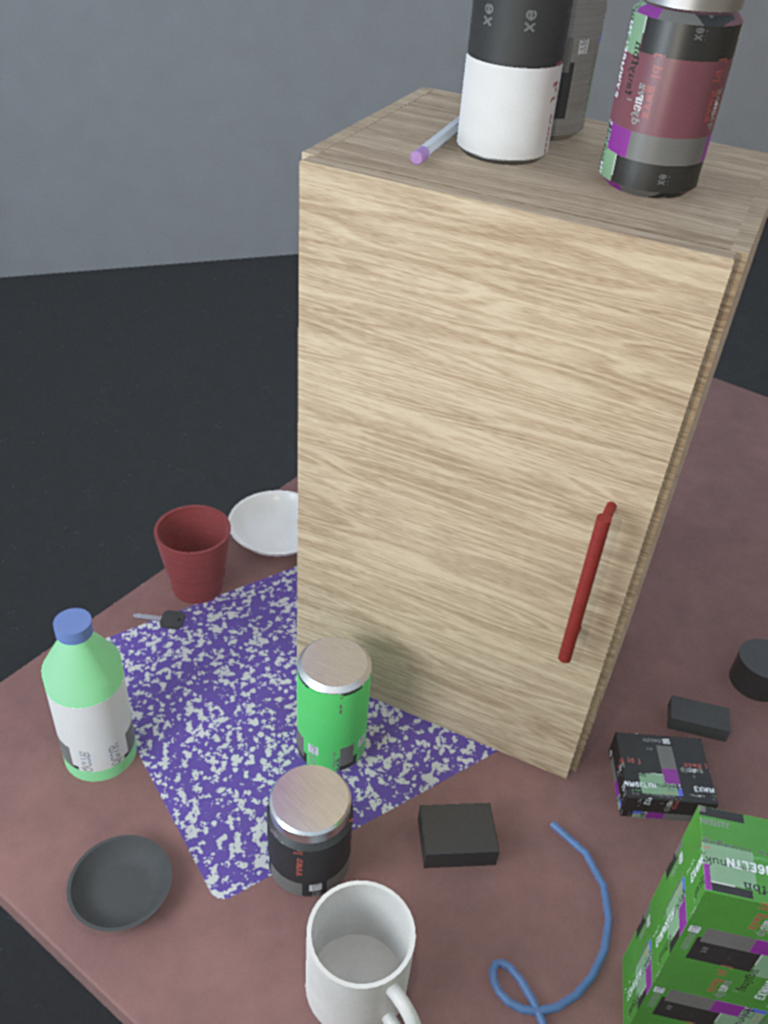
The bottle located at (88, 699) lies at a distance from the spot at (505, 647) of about 359mm.
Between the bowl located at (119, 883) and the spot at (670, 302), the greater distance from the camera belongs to the bowl located at (119, 883).
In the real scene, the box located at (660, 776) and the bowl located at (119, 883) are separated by 488mm, point to point.
